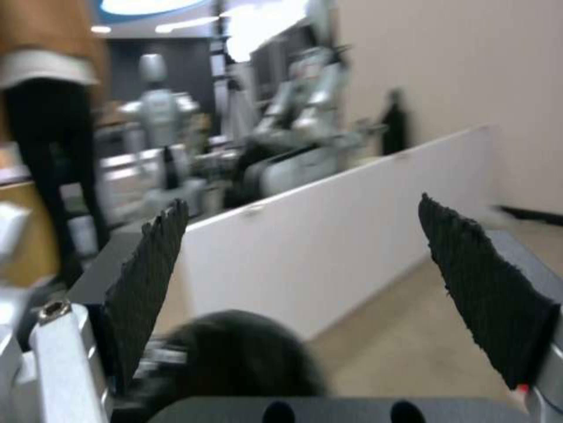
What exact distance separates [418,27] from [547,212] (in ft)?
3.540

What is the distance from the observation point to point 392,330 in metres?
0.990

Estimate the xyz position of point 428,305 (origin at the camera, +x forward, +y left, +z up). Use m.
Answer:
(1.070, -0.551, -0.265)

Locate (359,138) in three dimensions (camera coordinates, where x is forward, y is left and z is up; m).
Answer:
(1.629, -0.437, 0.311)

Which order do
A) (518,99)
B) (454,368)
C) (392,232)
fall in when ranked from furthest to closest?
1. (518,99)
2. (392,232)
3. (454,368)

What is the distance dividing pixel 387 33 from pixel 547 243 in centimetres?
134.4

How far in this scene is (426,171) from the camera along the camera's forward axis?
1.257m

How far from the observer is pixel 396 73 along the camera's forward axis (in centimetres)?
200.5

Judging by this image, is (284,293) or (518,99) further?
(518,99)

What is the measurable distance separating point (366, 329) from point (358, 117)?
167.3 centimetres

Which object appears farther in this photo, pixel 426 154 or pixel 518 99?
pixel 518 99

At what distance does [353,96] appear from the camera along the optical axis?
2.364m

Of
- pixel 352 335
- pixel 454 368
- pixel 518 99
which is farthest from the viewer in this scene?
pixel 518 99

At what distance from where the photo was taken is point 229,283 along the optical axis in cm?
78.8

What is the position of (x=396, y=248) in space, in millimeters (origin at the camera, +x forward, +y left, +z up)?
(1193, -475, -116)

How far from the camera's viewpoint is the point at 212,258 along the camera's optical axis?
2.473 ft

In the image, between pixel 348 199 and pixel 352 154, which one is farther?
pixel 352 154

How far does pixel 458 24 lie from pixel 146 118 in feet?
7.633

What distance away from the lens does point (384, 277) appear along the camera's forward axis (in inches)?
46.08

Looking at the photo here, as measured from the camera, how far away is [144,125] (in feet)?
8.023

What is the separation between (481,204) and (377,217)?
898 mm

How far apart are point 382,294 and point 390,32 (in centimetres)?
148.4

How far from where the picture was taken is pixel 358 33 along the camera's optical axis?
7.244 feet
